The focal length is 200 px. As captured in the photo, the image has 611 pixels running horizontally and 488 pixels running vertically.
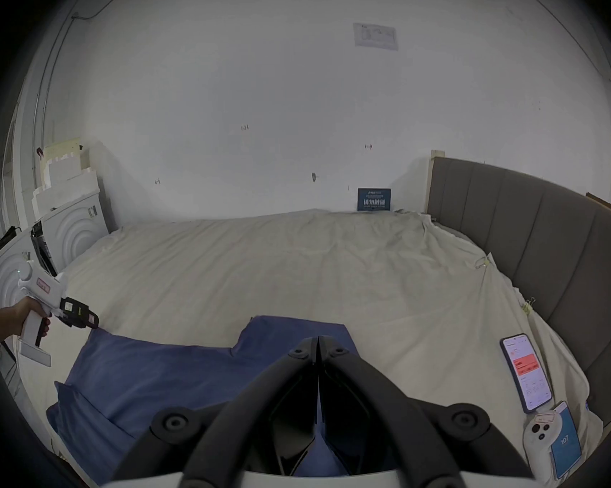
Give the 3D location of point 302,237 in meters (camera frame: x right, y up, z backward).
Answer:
(-0.012, 0.024, -0.717)

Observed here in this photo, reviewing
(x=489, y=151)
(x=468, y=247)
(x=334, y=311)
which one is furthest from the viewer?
(x=489, y=151)

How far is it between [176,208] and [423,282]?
1319mm

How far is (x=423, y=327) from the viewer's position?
1.020ft

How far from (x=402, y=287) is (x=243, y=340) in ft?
1.149

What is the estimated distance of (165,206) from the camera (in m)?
1.106

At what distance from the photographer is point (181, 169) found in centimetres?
99.9

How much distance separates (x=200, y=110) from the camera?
85.5 centimetres

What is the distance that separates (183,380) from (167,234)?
0.820 metres

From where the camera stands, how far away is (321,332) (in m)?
0.316

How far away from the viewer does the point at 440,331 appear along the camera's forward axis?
0.294 metres

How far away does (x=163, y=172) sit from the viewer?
101.2 centimetres

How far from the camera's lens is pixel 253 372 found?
27.1cm

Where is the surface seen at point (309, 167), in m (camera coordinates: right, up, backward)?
(0.018, 0.376, -0.961)

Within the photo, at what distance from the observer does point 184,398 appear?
0.718 feet

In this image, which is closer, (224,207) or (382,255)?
(382,255)

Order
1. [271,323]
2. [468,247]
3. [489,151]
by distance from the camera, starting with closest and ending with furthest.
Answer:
[271,323] < [468,247] < [489,151]

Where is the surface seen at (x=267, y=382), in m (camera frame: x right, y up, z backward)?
(-0.015, -0.051, -0.064)

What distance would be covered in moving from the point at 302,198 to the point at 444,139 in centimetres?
83.5

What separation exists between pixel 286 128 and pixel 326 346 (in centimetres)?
100.8

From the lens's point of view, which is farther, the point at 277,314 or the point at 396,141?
the point at 396,141

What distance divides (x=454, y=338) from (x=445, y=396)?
0.380ft

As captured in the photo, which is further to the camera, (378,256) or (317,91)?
(317,91)
